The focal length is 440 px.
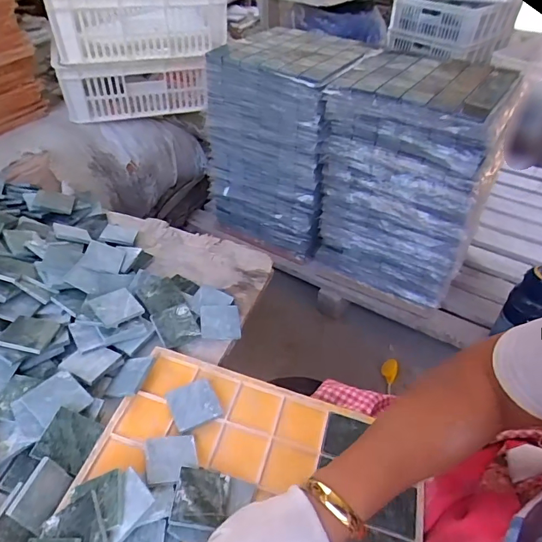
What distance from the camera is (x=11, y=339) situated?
1.557ft

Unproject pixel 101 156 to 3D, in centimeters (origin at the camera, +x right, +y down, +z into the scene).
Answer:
(-43.4, -29.3, 111.8)

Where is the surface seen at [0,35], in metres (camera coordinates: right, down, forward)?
(-0.620, -0.540, 1.001)

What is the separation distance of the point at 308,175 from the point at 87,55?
24.61 inches

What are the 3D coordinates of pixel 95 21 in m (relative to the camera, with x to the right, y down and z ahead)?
(-0.440, -0.624, 1.092)

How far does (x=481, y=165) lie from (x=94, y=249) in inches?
26.88

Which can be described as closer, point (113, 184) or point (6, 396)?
point (6, 396)

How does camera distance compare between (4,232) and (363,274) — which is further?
(363,274)

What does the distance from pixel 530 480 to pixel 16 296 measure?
579 mm

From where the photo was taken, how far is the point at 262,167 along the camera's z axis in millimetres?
1196

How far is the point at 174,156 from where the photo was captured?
135.5 cm

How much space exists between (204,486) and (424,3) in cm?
204.5

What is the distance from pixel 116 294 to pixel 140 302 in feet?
0.101

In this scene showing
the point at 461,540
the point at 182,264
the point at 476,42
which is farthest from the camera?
the point at 476,42

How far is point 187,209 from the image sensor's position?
1.478 metres

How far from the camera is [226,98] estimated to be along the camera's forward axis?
46.46 inches

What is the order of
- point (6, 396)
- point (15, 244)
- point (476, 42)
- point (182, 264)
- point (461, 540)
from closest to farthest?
point (461, 540), point (6, 396), point (15, 244), point (182, 264), point (476, 42)

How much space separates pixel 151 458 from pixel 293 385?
217 mm

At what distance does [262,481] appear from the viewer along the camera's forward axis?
1.450ft

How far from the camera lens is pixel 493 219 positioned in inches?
59.49

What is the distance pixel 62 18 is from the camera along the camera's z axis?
0.996m

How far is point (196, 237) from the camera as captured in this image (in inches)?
27.93

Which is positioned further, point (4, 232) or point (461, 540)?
point (4, 232)
